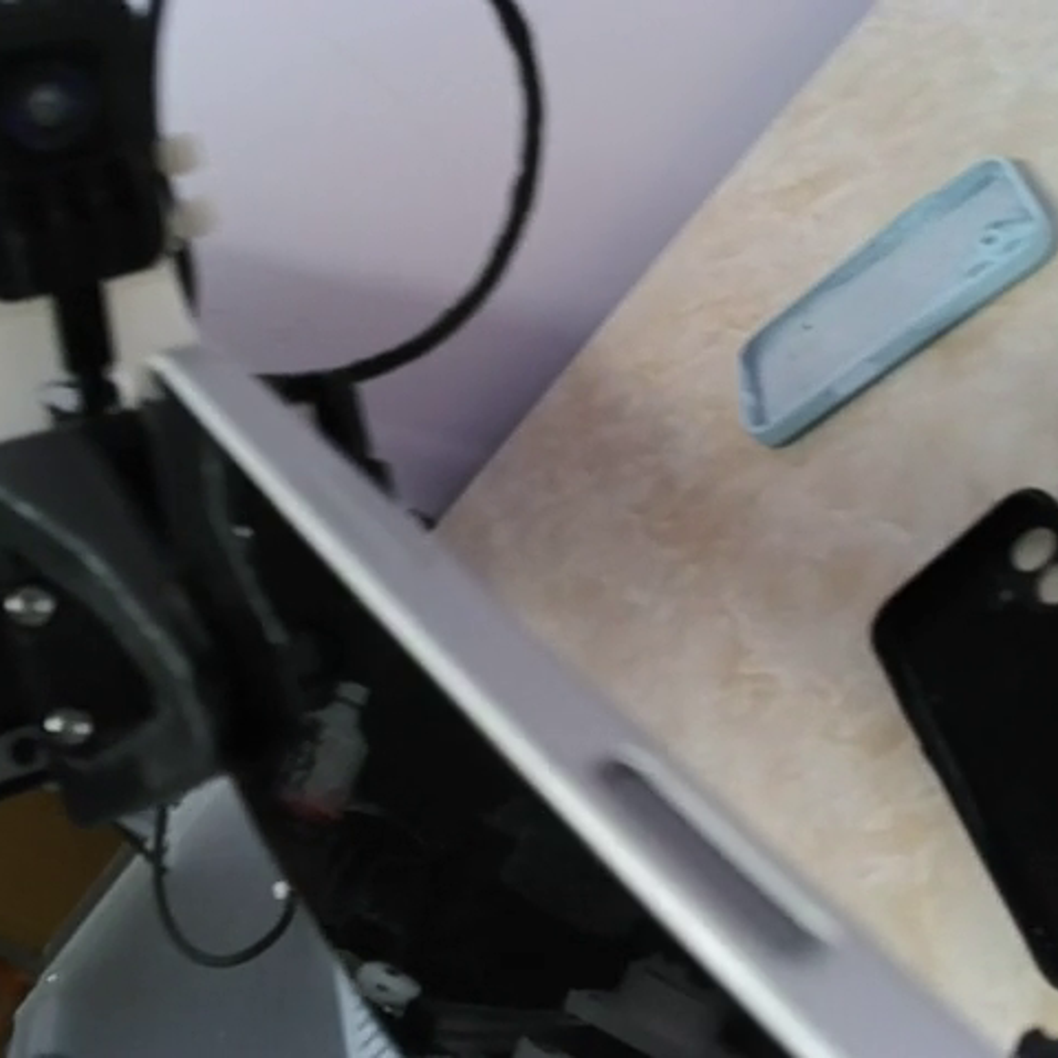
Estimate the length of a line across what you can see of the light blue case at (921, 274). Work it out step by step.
Real size ≈ 15.2 cm
Edge pixels: (741, 401), (1035, 195)
Size in pixels = √((1035 − 741)² + (401 − 195)²) = 359 px
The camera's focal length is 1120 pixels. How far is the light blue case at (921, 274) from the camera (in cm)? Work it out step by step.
Distance from the camera = focal length × real size ÷ size in pixels = 1120 × 15.2 ÷ 359 = 47.4 cm
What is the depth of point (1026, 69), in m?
0.471
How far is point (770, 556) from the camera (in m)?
0.437
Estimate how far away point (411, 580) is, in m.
0.078
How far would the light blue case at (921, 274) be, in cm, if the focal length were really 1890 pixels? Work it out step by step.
Distance from the camera = focal length × real size ÷ size in pixels = 1890 × 15.2 ÷ 359 = 80.0 cm
